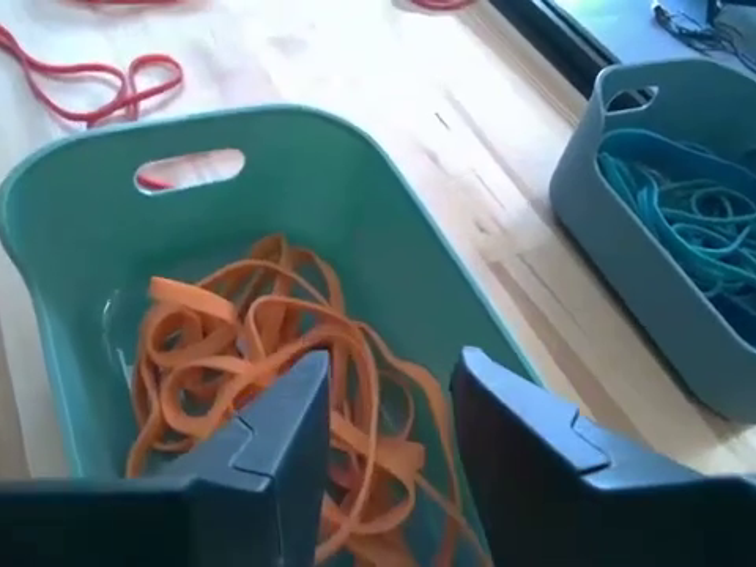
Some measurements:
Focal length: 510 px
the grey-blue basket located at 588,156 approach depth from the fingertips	118mm
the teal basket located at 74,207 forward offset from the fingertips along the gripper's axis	44mm
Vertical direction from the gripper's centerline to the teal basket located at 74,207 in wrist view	up
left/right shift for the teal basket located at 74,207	87mm left
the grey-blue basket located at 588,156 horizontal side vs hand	right
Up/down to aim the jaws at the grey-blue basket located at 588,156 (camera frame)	up
